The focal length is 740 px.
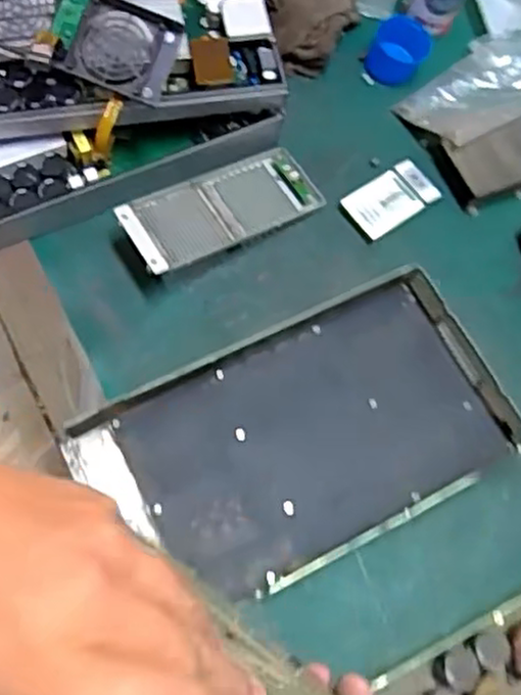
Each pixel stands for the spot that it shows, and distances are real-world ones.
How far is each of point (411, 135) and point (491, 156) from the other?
9.3cm

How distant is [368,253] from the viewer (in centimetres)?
79.0

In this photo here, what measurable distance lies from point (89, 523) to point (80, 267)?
0.561m

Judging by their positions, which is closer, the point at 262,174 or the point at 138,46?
the point at 138,46

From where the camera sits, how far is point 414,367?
0.762m

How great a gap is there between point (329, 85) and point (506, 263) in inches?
11.91

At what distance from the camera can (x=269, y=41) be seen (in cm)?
78.4

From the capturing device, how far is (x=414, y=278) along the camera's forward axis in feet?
2.540

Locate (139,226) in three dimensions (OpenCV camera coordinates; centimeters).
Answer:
(-12.2, -12.2, 72.4)

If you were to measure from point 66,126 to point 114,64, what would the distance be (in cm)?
8.1

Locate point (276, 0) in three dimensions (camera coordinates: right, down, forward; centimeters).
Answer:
(1.8, -41.7, 86.0)

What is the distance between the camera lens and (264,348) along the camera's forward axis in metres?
0.752

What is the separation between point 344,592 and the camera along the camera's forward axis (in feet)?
2.247

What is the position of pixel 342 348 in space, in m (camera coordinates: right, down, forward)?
(0.082, -0.002, 0.763)

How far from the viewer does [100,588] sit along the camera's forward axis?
231mm

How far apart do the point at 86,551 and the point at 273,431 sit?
499 mm

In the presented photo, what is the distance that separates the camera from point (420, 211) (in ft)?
2.698

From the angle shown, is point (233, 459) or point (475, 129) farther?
point (475, 129)

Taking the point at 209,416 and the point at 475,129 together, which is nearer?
the point at 209,416

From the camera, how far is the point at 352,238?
800 mm

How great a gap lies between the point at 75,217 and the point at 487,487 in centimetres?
49.3
